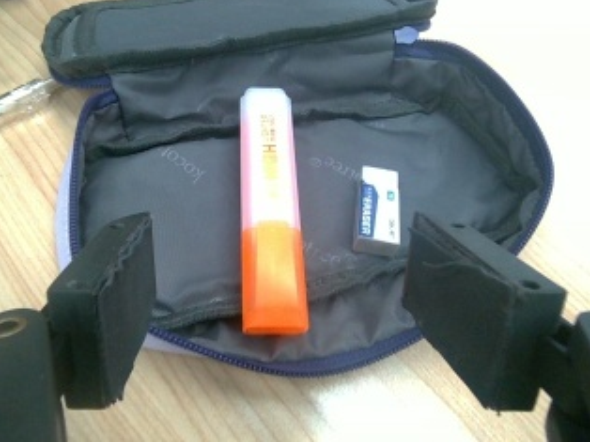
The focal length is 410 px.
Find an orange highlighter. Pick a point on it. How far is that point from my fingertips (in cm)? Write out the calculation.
Where the fingertips would meet: pixel (277, 239), depth ≈ 11.2 cm
Orange highlighter: pixel (271, 217), depth ≈ 16.6 cm
Ahead = object depth - fingertip depth = 16.6 - 11.2 = 5.4 cm
Right of the fingertips ≈ 0.2 cm
Down from the fingertips ≈ -0.6 cm
Total distance = √(ahead² + right² + down²) = √(5.4² + 0.2² + (-0.6)²) = 5.4 cm
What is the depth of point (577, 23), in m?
0.295
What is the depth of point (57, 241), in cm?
16.8
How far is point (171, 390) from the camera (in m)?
0.154
